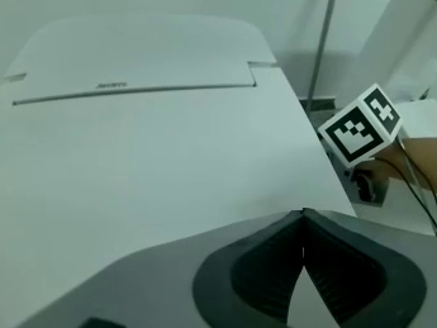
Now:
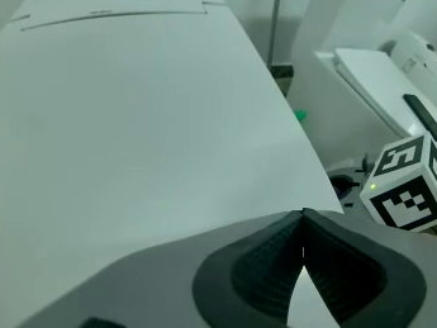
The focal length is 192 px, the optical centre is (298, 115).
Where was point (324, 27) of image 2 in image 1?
[382, 78]
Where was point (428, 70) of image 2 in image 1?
out of view
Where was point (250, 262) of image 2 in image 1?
on the gripper
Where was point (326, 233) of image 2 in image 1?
on the gripper
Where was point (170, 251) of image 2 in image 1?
on the gripper
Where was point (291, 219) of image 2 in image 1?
on the gripper
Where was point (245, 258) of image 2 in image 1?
on the gripper
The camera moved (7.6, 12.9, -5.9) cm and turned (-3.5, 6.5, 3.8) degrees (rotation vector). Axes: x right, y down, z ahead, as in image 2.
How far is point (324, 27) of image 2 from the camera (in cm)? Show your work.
Same point in image 1: (382, 78)
Lens distortion: too large to triangulate
Estimated depth ≈ 55.0 cm
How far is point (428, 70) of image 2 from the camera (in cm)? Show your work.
Same point in image 1: out of view, so can't triangulate
Estimated depth ≈ 116.3 cm
